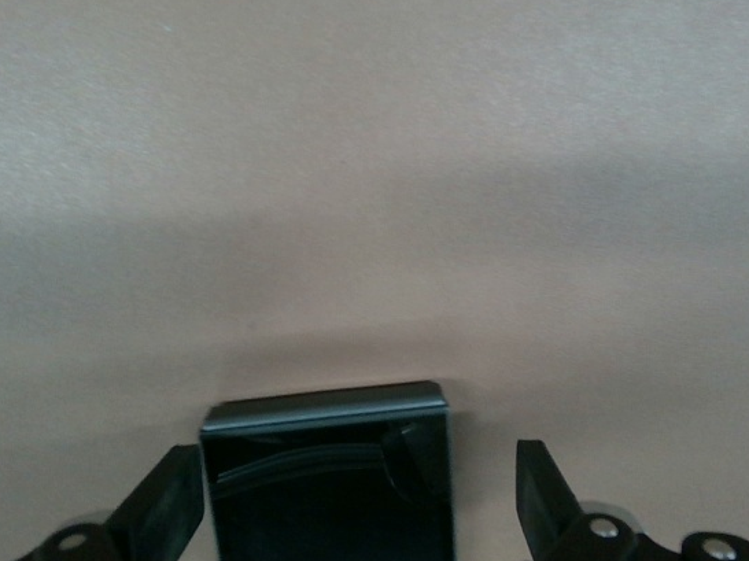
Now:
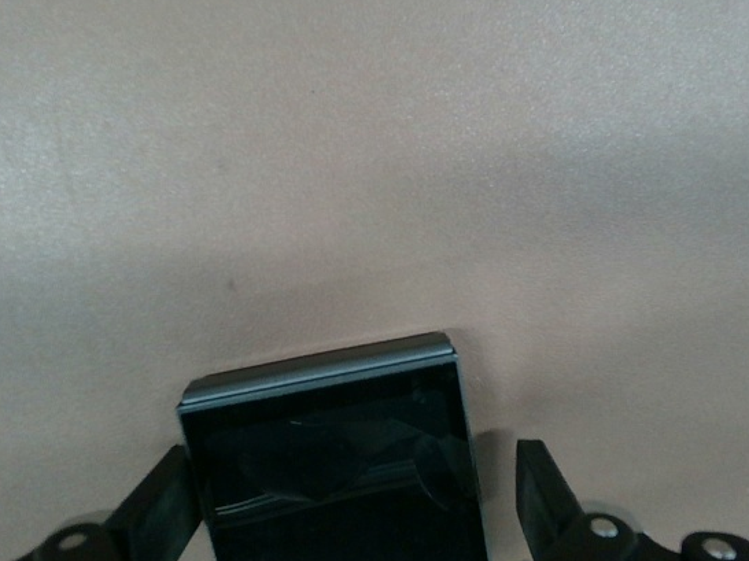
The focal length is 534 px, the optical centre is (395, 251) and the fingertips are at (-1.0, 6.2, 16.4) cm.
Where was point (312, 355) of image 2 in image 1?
[318, 393]
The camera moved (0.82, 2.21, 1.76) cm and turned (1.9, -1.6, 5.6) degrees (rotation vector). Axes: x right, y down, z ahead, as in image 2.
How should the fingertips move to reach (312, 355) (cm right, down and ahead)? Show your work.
Same point in image 1: (318, 393)
Lens distortion: small
Without the rotation = (318, 393) rotated by (-1.9, 1.6, -5.6) degrees = (348, 418)
Parallax in y = 418 - 355 = 63 px
Pixels from centre = 418 - 251 = 167 px
Depth = (focal length * move down - pixels from centre * move ahead) / parallax = (534 * 2.21 - 167 * 1.76) / 63 = (1180.14 - 293.92) / 63 = 886.22 / 63 = 14.1 cm
Right of the camera = (x - centre x) * depth / focal length = (312 - 395) * 14.1 / 534 = -2.2 cm
Down from the camera = (y - centre y) * depth / focal length = (355 - 251) * 14.1 / 534 = 2.7 cm
Offset = (right, down, depth) - fingertips = (-2.2, 2.7, 14.1) - (-1.0, 6.2, 16.4) = (-1.2, -3.5, -2.3) cm
Would closing now pinch that exact spot? no
